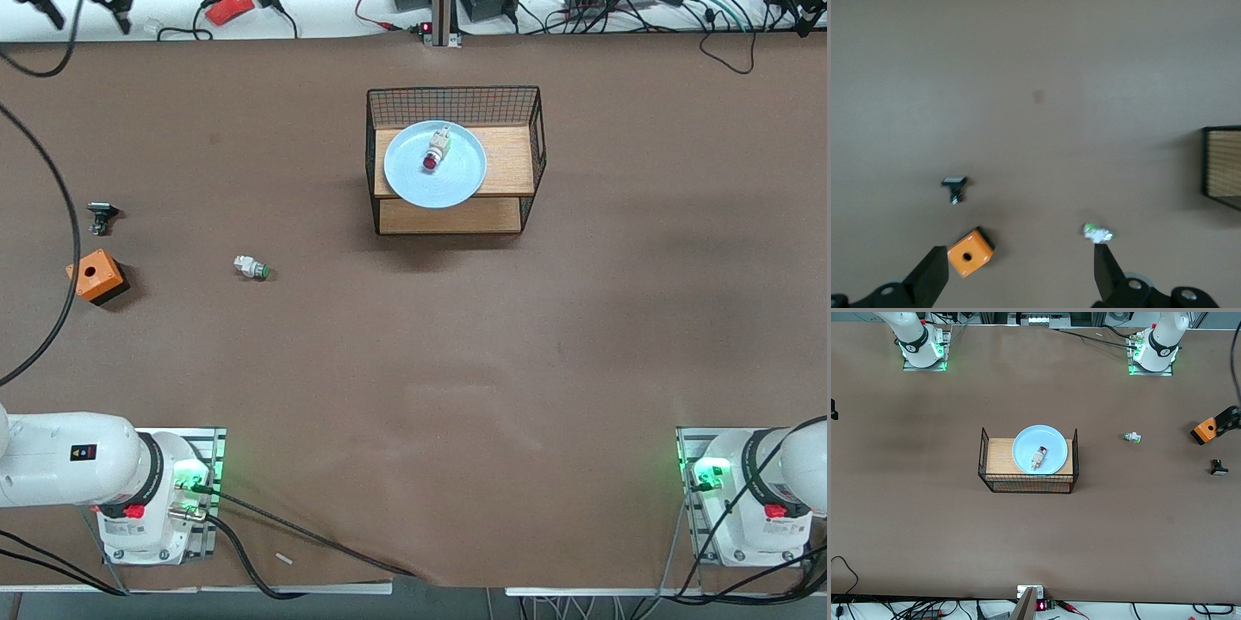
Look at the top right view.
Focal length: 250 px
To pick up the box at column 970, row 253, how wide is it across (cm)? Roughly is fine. Around 9 cm.
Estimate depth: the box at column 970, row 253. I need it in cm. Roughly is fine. Around 56 cm.
